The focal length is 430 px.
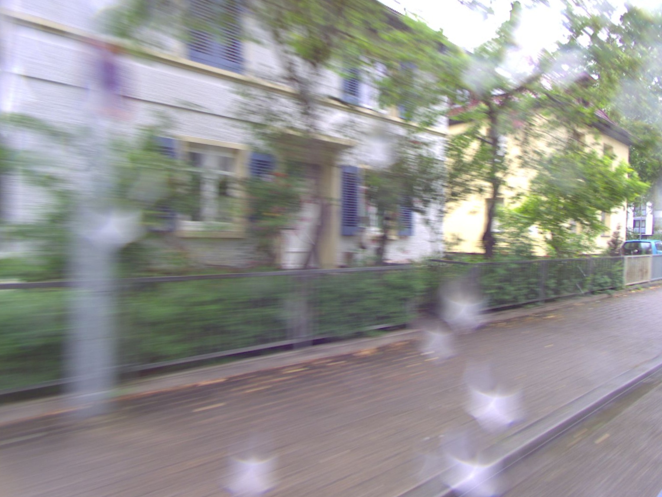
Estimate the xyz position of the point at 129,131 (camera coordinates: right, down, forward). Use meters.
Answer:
(-3.35, -1.88, 7.38)

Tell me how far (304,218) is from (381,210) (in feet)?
5.86

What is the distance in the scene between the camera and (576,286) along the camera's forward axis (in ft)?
31.0

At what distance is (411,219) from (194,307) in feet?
26.7

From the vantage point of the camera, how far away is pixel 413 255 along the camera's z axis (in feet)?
37.7

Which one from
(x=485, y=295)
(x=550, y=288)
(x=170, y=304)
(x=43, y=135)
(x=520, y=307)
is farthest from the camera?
(x=550, y=288)

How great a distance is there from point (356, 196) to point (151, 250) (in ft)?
16.0

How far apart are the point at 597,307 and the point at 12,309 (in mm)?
9525

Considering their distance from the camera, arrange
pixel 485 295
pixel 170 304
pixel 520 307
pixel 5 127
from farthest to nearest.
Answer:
pixel 520 307
pixel 485 295
pixel 5 127
pixel 170 304

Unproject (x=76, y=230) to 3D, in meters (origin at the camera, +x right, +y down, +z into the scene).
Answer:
(-3.45, -0.24, 6.10)

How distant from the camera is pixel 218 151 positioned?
8443 millimetres

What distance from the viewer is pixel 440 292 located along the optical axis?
773cm

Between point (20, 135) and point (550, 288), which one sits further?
point (550, 288)

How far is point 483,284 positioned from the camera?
716 centimetres

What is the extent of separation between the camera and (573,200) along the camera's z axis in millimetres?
10931

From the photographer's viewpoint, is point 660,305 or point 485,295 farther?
point 660,305

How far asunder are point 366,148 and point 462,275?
8.80 ft

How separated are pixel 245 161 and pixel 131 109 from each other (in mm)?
5091

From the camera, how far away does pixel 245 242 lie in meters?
8.21

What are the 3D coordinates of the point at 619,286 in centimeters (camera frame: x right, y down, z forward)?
(776, 100, 1109)

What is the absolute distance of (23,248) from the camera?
6643 millimetres

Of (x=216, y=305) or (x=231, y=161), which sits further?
(x=231, y=161)

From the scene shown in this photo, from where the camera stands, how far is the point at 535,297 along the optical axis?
8253mm
